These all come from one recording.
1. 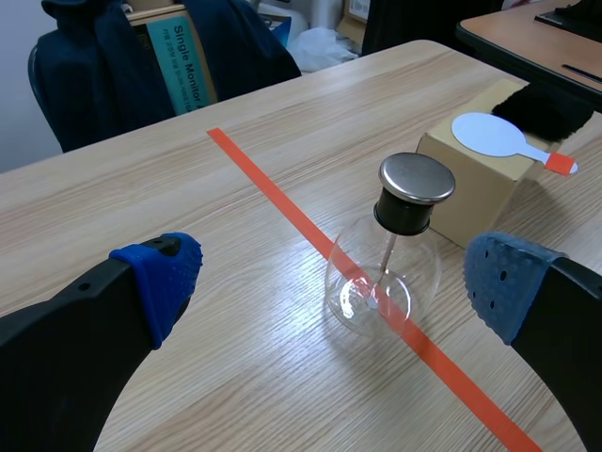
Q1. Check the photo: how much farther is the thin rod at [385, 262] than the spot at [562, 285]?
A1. 7.7 inches.

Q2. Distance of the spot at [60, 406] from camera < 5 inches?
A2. Yes.

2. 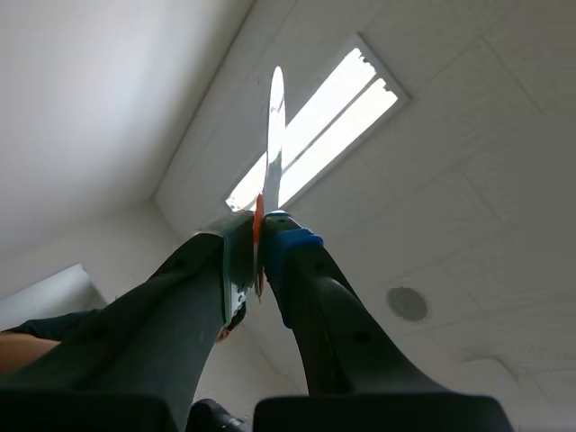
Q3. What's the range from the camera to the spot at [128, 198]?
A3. 87.9 inches.

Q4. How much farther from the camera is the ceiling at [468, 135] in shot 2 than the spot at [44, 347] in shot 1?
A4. 40.1 inches.

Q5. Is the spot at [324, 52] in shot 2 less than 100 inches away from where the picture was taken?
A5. Yes.

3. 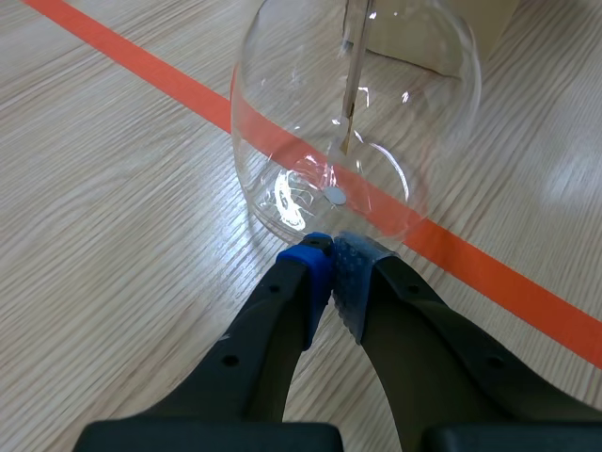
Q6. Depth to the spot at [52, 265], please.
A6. 6.5 inches.

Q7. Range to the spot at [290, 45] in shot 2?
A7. 53.0 inches.

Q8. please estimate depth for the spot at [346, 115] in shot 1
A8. 22.1 inches.

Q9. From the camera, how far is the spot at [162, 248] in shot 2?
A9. 98.1 inches.

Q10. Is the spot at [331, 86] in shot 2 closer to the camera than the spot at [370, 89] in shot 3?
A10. No.

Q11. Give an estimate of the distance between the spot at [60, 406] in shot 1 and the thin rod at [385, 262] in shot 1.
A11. 9.2 inches.

